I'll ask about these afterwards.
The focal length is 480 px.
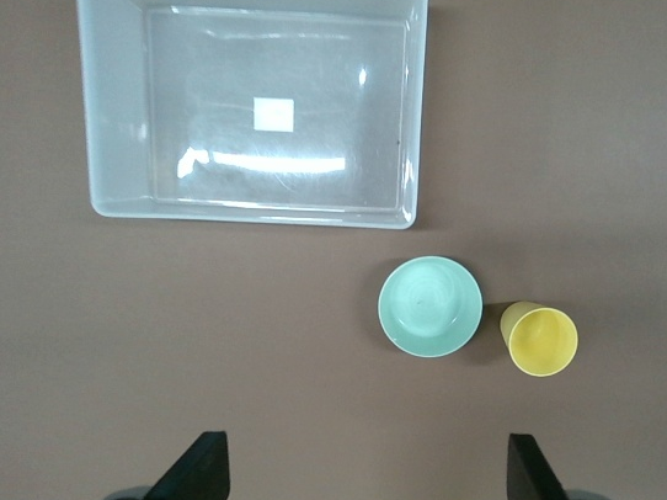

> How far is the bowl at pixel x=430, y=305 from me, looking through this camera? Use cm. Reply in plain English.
Estimated at 59.3 centimetres.
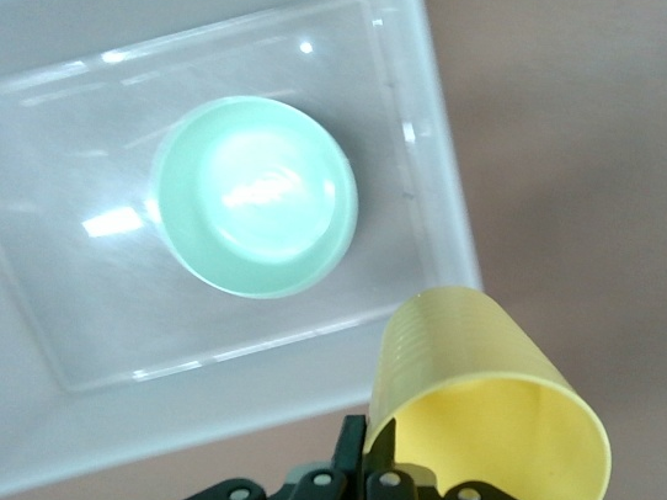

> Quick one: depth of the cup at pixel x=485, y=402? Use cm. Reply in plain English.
21.5 centimetres from the camera.
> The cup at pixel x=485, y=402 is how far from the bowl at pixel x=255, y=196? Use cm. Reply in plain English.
Roughly 21.3 centimetres.
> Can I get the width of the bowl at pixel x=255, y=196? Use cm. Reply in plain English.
Looks like 12.9 centimetres.
